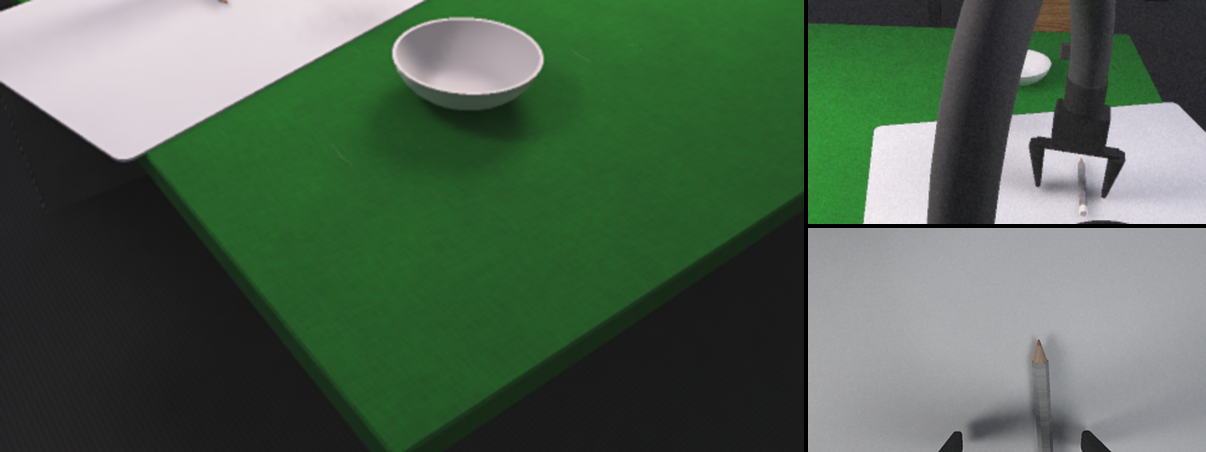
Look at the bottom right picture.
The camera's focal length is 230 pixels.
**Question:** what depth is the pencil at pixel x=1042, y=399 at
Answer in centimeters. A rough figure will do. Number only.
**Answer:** 15

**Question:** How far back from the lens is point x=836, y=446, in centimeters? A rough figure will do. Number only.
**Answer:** 18

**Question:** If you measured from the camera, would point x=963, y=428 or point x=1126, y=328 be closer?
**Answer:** point x=1126, y=328

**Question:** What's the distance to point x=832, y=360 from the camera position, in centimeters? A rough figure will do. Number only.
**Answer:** 16

